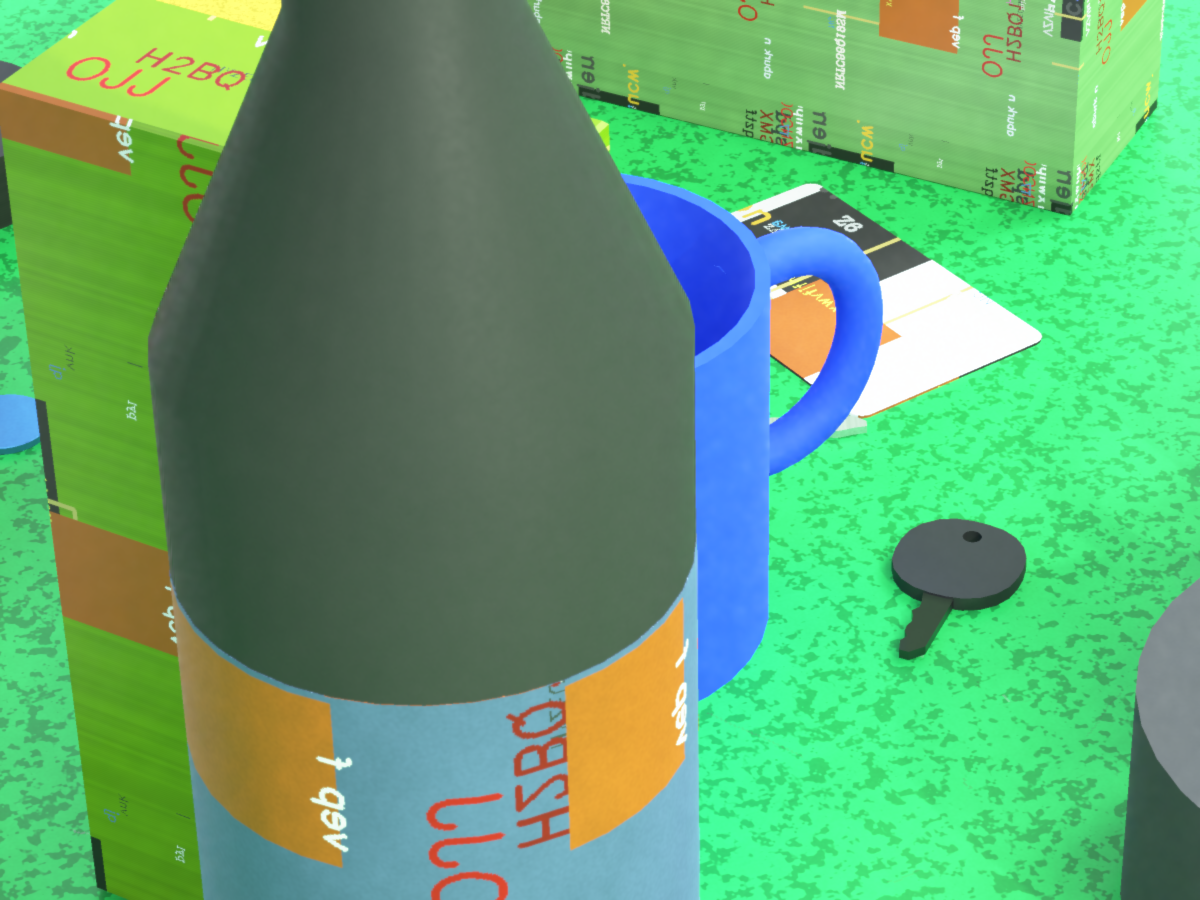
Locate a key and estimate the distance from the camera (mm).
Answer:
[953,574], 787 mm

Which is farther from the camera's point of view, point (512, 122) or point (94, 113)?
point (94, 113)

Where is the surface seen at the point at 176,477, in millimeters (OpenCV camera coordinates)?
(-58, 4, 523)

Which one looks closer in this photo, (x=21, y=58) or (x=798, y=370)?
(x=798, y=370)

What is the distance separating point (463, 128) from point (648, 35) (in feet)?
1.478

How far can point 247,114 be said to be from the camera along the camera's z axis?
0.506 m

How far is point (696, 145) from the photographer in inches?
36.92

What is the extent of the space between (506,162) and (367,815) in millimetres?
98

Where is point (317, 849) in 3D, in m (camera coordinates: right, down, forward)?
(-0.040, 0.056, 0.540)

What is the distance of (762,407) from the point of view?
0.742m

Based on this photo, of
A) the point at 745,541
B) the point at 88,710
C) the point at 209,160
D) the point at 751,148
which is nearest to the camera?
the point at 209,160

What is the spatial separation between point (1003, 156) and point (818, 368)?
0.284 ft

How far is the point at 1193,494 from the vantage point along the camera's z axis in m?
0.814

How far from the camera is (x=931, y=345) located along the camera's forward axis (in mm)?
861

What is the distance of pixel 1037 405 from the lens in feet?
2.763

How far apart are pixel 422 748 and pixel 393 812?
1.3cm

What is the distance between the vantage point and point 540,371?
50.1cm

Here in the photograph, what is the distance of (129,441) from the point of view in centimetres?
64.6
